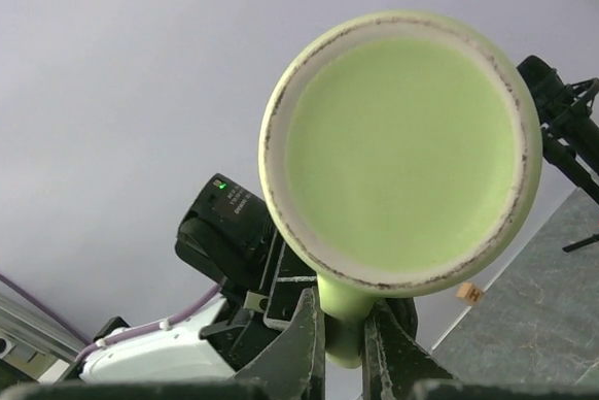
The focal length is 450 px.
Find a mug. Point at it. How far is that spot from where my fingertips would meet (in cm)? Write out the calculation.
Where the fingertips would meet: pixel (349, 299), depth ≈ 15.0 cm
Mug: pixel (399, 136), depth ≈ 9.0 cm
Forward = object depth − fingertip depth = 9.0 − 15.0 = -6.0 cm
Right of the fingertips ≈ 1.1 cm
Down from the fingertips ≈ -3.9 cm
Straight-line distance = √(forward² + right² + down²) = √((-6.0)² + 1.1² + (-3.9)²) = 7.2 cm
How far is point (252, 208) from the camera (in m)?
0.308
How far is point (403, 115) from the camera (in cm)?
8.9
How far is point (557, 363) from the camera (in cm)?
52.1
